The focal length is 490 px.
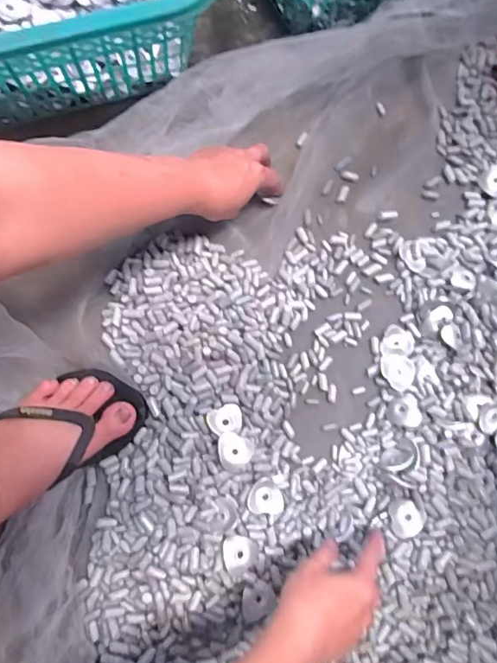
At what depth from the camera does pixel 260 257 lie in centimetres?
54.9

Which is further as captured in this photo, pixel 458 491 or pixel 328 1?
pixel 328 1

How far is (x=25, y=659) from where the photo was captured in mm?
396

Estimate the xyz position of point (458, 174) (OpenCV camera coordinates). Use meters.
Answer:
(0.247, -0.185, 0.584)

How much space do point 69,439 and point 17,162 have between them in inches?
10.48

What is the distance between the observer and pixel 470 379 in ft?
1.687

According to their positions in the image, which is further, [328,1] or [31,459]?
[328,1]

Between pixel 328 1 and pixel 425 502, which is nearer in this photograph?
pixel 425 502

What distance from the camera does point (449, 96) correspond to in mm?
603

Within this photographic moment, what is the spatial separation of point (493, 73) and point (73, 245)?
0.539m

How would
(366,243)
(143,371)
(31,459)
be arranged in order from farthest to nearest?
(366,243)
(143,371)
(31,459)

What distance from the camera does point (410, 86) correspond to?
1.981ft

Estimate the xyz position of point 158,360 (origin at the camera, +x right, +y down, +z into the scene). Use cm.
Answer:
(-9.3, 3.0, 50.9)

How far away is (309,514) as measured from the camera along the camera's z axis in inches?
19.39

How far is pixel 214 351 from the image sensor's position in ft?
1.682

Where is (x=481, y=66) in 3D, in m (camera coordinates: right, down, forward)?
(0.277, -0.315, 0.595)

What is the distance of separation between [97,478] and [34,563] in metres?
0.092

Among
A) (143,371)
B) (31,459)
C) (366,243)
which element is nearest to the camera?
(31,459)

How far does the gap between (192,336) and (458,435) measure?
29.7cm

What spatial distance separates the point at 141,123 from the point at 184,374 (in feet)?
0.881

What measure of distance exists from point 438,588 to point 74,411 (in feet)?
1.277

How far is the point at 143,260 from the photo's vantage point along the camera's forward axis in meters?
0.535

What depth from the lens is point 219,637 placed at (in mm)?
467
